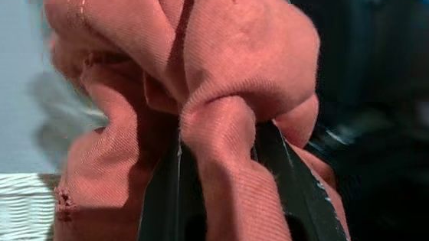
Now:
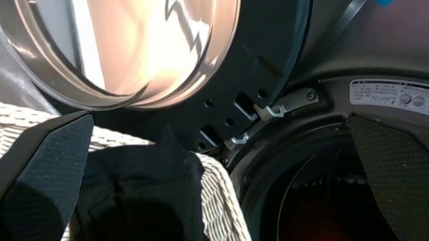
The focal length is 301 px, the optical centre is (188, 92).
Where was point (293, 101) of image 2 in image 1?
[360, 120]
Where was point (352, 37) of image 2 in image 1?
[420, 53]
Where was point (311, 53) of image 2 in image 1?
[375, 71]
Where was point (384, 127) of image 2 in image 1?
on the gripper
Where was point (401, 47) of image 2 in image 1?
out of view
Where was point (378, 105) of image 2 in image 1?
out of view
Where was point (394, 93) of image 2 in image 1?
out of view
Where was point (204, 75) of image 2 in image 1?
hidden
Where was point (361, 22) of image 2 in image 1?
out of view
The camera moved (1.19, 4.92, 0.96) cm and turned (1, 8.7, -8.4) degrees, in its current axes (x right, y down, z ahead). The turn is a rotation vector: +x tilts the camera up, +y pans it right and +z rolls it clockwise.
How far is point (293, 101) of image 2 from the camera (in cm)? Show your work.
Match in image 1: (360, 120)
Lens distortion: small
With the camera's turn undone = (360, 120) rotated by (-1, -8.7, 8.4) degrees = (299, 143)
Parallax in y = 143 - 101 = 42 px
Pixels from centre = 143 - 92 = 51 px
Depth = (focal length × move down - pixels from centre × move ahead) / parallax = (301 × 4.92 - 51 × 0.96) / 42 = (1480.92 - 48.96) / 42 = 1431.96 / 42 = 34.1 cm
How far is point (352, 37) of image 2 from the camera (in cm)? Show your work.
Match in image 1: (420, 53)
Lens distortion: too large to triangulate
Depth by eye ≈ 28.1 cm
